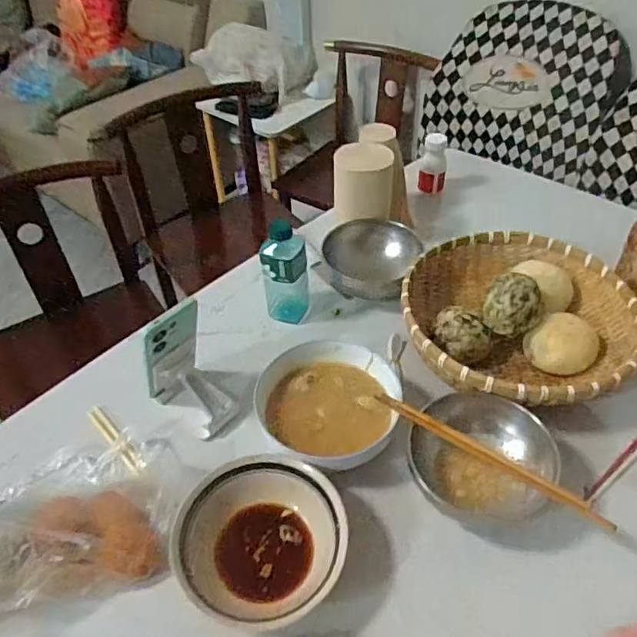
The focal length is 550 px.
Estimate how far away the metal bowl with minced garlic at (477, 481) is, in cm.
60.9
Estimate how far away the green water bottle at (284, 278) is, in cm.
79.4
